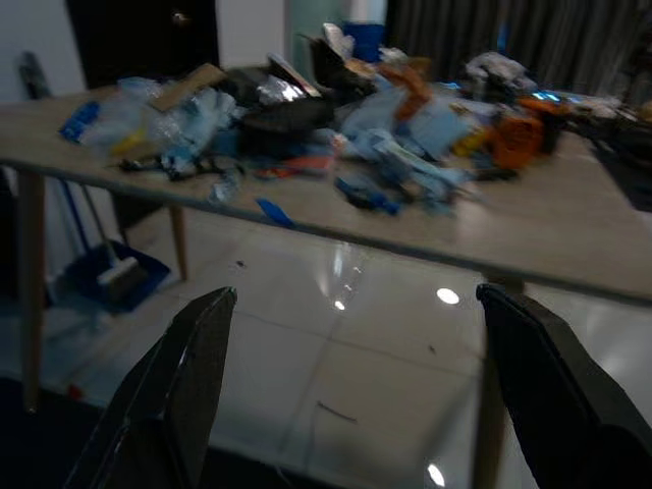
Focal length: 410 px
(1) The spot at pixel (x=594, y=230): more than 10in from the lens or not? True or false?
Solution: true
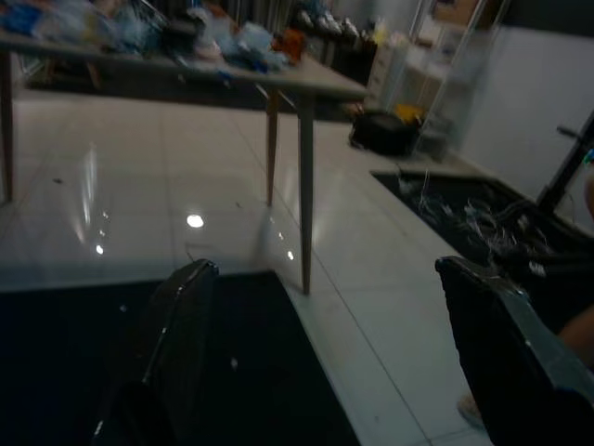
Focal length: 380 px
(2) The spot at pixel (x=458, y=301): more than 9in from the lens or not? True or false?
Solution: false
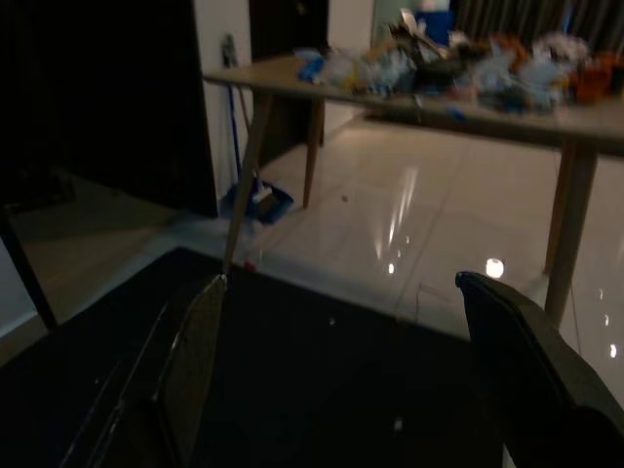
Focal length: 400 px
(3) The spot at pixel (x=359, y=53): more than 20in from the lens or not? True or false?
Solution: true
